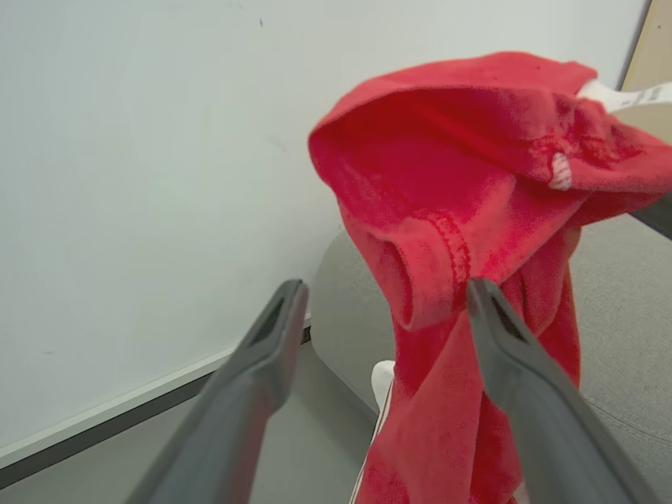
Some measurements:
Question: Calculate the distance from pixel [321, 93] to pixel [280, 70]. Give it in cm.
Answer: It's about 8.0 centimeters.

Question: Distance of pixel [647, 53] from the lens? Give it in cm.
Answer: 103.5 centimeters or so.

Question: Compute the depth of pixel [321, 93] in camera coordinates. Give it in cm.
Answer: About 64.4 centimeters.

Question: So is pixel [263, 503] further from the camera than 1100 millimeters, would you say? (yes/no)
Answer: no

